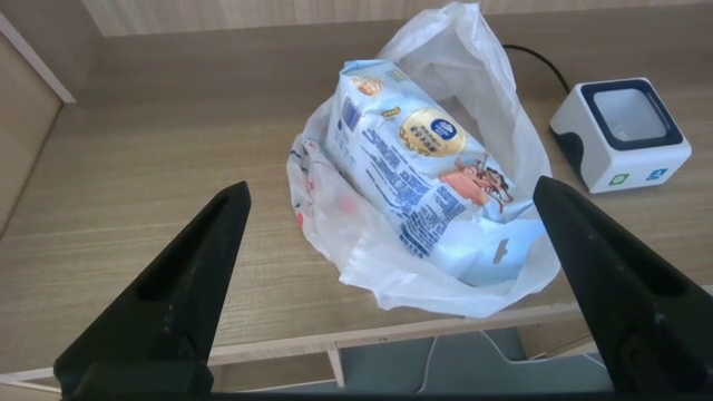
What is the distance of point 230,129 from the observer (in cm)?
43.8

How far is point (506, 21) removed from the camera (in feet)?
1.911

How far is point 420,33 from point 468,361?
0.883m

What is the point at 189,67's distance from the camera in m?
0.493

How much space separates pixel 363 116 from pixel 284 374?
2.277ft

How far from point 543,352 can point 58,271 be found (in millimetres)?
1023

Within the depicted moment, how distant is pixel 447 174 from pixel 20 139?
1.474ft

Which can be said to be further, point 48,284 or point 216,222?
point 48,284

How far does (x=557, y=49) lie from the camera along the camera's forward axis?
1.800 ft

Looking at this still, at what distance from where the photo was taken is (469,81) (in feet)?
1.367

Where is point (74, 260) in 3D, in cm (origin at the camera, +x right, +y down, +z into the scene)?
(-27.4, 4.3, 34.6)

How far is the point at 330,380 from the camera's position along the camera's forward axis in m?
0.827

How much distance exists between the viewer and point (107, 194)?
1.263 ft

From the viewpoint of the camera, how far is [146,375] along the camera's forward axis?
62 millimetres

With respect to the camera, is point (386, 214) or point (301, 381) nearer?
point (386, 214)

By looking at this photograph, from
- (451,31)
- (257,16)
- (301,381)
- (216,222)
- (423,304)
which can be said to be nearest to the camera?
(216,222)

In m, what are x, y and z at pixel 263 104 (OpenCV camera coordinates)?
(-0.123, -0.140, 0.462)

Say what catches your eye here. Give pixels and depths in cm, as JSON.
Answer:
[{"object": "shopping bag", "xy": [468, 45], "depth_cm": 34.8}]
